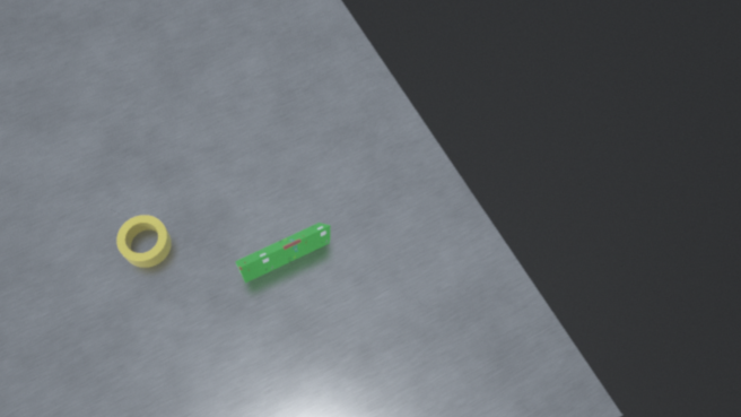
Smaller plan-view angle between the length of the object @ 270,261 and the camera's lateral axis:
29°
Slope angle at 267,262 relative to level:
89°
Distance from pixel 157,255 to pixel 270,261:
4 inches
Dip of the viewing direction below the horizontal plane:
65°
